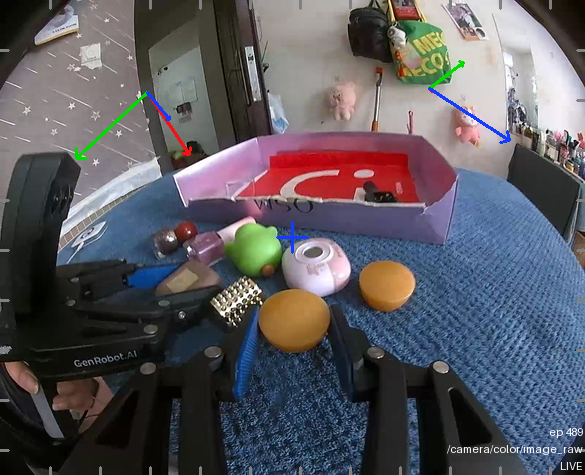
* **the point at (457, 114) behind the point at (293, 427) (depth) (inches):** 28.4
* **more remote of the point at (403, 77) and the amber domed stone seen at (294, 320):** point at (403, 77)
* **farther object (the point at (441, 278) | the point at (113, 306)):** point at (441, 278)
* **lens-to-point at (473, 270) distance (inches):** 5.6
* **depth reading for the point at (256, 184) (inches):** 14.2
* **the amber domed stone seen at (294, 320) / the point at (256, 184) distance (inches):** 11.7
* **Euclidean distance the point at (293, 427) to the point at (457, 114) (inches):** 57.1
